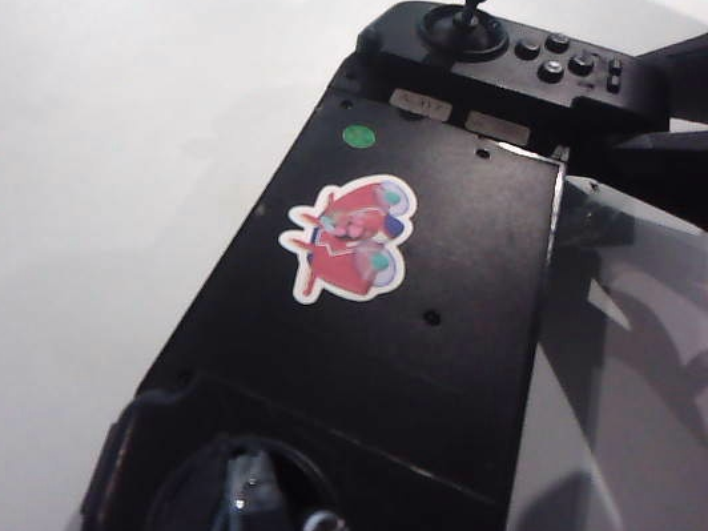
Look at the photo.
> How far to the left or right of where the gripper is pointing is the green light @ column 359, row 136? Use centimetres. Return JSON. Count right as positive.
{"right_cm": 2.9}
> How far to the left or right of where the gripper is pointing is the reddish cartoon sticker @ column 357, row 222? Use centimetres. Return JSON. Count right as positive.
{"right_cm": 2.6}
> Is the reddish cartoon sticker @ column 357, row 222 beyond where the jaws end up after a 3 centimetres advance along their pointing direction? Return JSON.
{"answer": true}
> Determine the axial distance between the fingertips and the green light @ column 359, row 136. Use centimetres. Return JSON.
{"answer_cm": 11.3}
